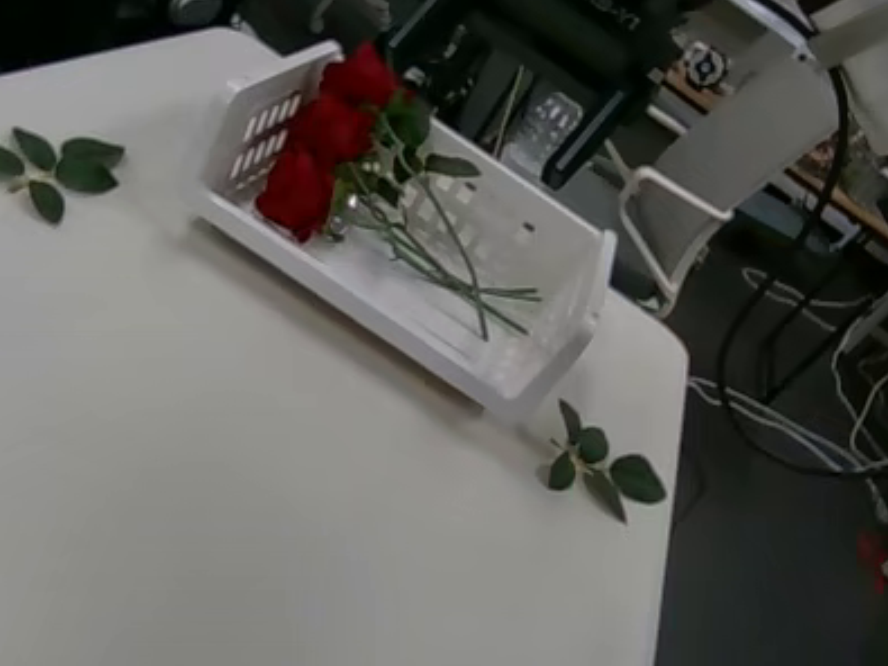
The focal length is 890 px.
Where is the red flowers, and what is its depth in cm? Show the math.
Pixel: (320, 133)
Opposite edges: (293, 119), (359, 157)
Size in the image = √((359 - 293)² + (157 - 119)²) = 76 px
Real size ≈ 7.2 cm
Distance from the camera = focal length × real size / size in the image = 890 × 7.2 / 76 = 84.3 cm
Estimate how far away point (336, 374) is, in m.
0.71
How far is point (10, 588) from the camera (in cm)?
44.9
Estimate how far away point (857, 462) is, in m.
3.07
